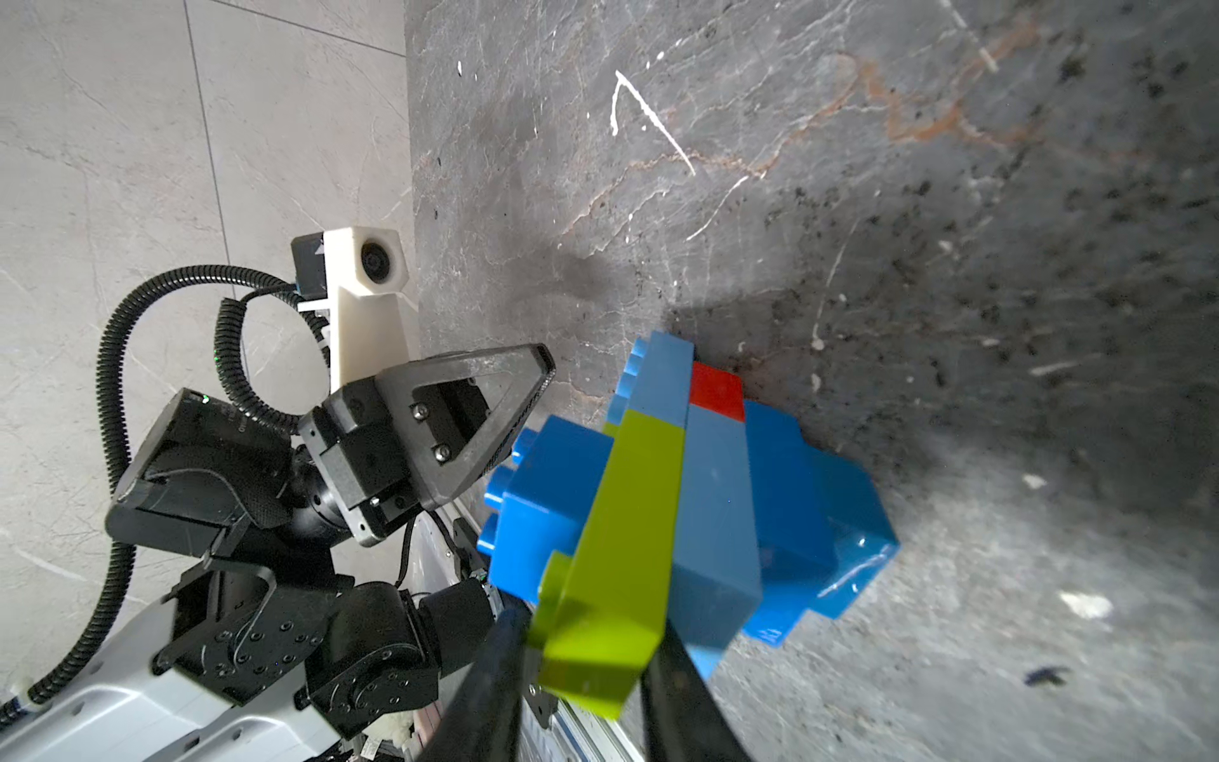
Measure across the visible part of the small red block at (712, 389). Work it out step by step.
Real size ≈ 1.8 cm
Edges: (690, 381), (742, 400)
Size in pixels = √((742 - 690)² + (400 - 381)²) = 55 px
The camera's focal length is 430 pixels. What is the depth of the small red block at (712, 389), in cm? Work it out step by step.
Depth = focal length × real size / size in pixels = 430 × 1.8 / 55 = 14.1 cm
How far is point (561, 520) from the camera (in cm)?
9.4
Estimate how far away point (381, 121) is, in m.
0.507
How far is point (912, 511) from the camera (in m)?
0.125
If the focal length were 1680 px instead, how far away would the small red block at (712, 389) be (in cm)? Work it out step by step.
Depth = focal length × real size / size in pixels = 1680 × 1.8 / 55 = 55.0 cm
